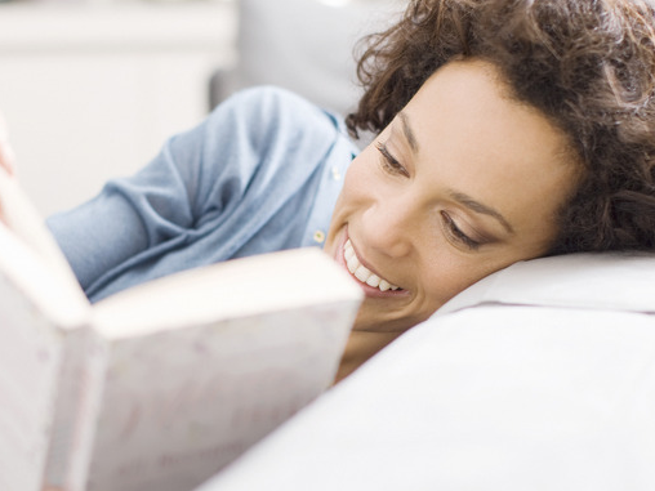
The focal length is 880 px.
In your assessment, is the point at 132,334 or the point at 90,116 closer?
the point at 132,334

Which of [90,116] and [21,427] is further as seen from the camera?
[90,116]

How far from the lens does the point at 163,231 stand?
1.10 meters

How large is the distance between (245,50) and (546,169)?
3.21ft

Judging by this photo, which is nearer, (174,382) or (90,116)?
(174,382)

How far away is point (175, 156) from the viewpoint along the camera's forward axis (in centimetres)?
116

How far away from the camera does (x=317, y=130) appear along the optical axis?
3.97 feet

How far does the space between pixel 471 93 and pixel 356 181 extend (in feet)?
0.52

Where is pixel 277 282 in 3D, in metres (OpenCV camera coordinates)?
(-0.03, 0.02, 0.46)

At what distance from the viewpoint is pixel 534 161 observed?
81cm

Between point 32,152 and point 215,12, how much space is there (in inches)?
29.0

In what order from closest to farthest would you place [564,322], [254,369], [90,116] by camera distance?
[254,369] → [564,322] → [90,116]

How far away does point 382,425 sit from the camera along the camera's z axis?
44 centimetres

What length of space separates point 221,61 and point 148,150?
0.38m

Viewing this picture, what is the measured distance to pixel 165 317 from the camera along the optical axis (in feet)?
1.34

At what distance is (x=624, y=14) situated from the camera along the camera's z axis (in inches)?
32.5

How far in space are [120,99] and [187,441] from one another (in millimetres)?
2512

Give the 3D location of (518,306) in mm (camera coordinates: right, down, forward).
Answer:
(135, 43, 619)

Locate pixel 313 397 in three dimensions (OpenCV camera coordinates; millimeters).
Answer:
(-8, 94, 544)

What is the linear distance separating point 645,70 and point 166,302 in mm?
559

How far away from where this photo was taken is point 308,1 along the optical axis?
1.70m

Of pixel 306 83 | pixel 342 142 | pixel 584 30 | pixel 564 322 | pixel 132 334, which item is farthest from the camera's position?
pixel 306 83

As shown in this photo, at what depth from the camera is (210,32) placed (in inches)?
112
